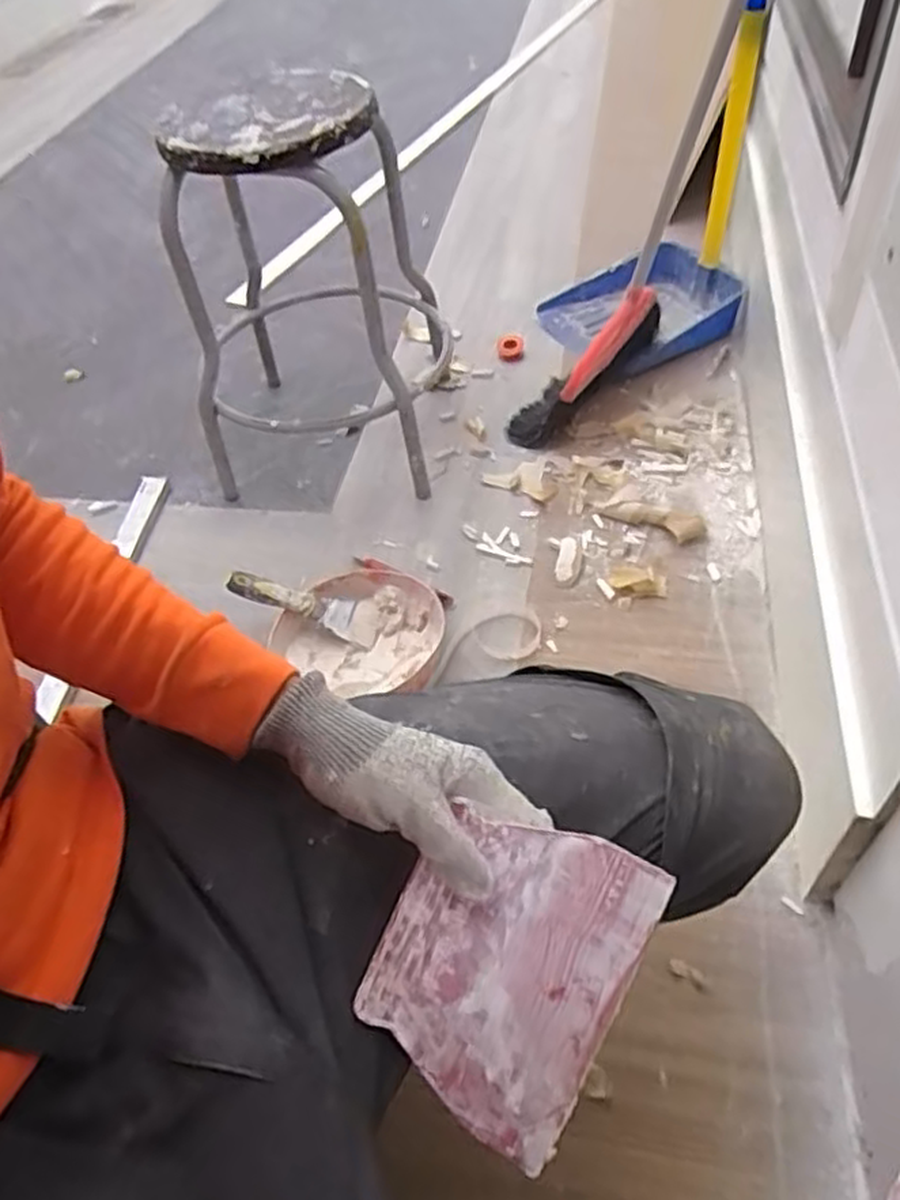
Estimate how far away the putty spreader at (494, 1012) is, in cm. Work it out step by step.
Edges: (608, 841), (475, 1138)
Physical span ≈ 17.7 cm
Span in pixels = √((608 − 475)² + (1138 − 841)²) = 325 px
Focal length ≈ 820 px
Depth = focal length × physical span ÷ span in pixels = 820 × 17.7 ÷ 325 = 44.7 cm
